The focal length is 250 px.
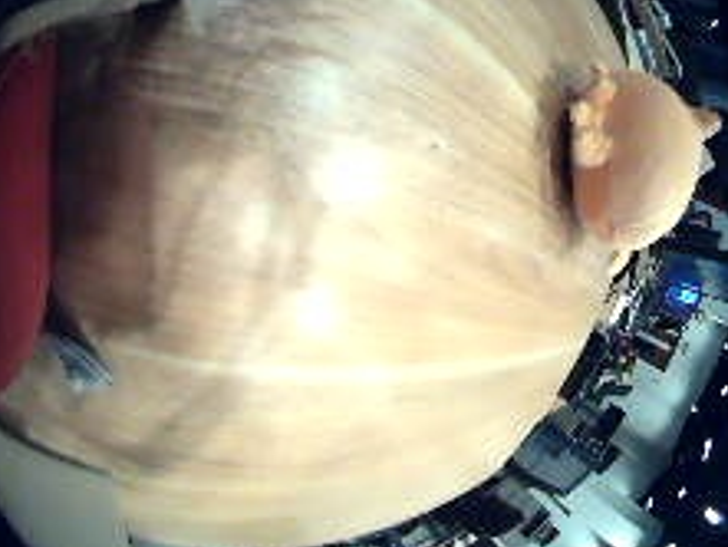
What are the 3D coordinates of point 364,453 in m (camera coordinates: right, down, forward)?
(-0.001, 0.119, 0.142)

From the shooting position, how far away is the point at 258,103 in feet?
0.192

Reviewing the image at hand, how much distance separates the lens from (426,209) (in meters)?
0.094

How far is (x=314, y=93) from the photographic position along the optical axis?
6.3cm

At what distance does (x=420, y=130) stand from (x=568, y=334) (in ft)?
0.970

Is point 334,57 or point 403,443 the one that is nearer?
point 334,57

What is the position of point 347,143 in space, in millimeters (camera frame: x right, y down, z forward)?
(-6, -42, 73)

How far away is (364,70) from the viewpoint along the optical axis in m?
0.065

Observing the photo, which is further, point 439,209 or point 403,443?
point 403,443

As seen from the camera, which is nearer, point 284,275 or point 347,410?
point 284,275

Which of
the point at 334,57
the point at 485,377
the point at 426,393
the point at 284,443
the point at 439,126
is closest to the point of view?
the point at 334,57

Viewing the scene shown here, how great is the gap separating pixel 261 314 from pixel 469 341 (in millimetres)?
116

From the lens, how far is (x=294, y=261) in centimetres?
8.1

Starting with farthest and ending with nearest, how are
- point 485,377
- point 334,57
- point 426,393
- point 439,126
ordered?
point 485,377 → point 426,393 → point 439,126 → point 334,57

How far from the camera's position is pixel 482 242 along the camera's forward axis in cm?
11.4

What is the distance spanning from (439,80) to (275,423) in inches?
6.54

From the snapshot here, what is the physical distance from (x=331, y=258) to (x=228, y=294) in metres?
0.037

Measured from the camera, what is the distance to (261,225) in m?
0.073

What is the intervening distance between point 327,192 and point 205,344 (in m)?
0.070

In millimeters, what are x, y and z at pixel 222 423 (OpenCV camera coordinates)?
(-65, 70, 94)

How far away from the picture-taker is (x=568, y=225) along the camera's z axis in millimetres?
149

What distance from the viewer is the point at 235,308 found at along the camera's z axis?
79 millimetres

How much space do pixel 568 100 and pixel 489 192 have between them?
11.1cm
